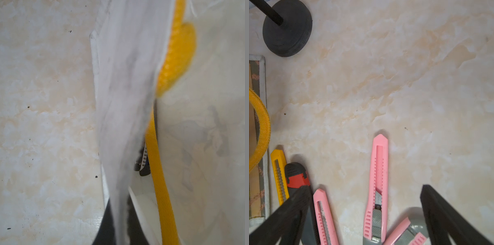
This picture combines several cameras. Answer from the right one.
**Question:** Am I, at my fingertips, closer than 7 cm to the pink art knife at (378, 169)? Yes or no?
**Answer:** No

